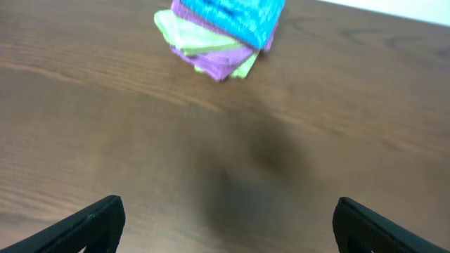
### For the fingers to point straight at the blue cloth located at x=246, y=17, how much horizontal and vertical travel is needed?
Shift 2.7 cm to the right and 6.9 cm up.

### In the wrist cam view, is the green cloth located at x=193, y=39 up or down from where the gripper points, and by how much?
4.2 cm up relative to the gripper axis.

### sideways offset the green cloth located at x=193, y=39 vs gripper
Around 4.7 cm to the left.

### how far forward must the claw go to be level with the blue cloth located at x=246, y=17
26.8 cm from the fingertips.

